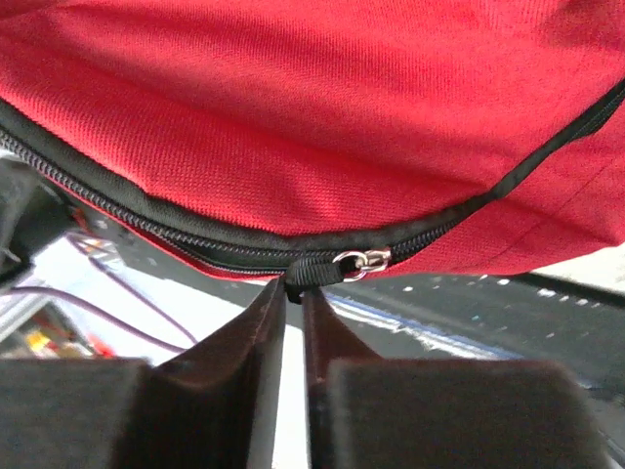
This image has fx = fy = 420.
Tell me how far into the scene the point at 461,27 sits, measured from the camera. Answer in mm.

Approx. 129 mm.

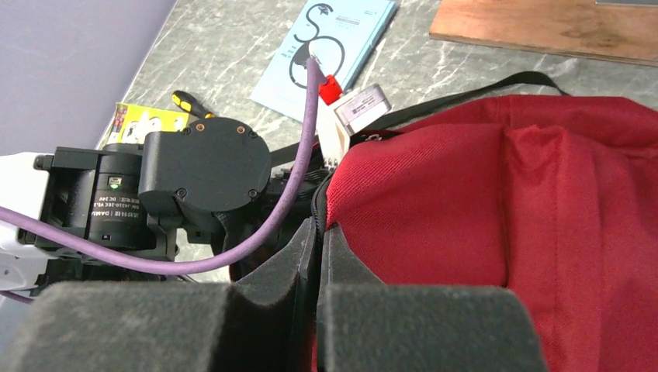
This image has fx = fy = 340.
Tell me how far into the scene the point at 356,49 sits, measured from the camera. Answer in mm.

Approx. 481 mm.

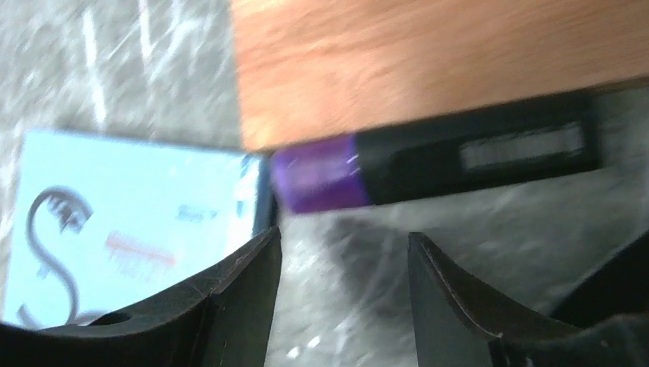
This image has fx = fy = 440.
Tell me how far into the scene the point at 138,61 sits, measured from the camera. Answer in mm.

Approx. 220 mm.

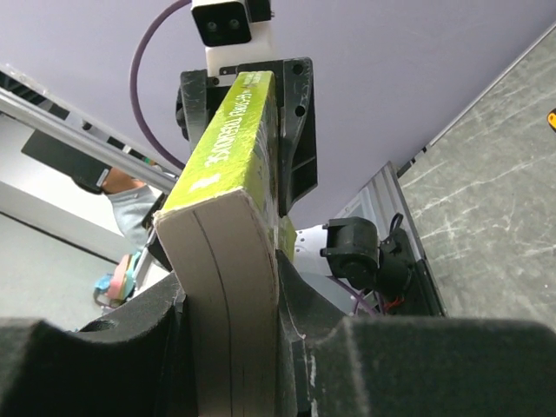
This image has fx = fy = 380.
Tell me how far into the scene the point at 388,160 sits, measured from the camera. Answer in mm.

Approx. 810 mm.

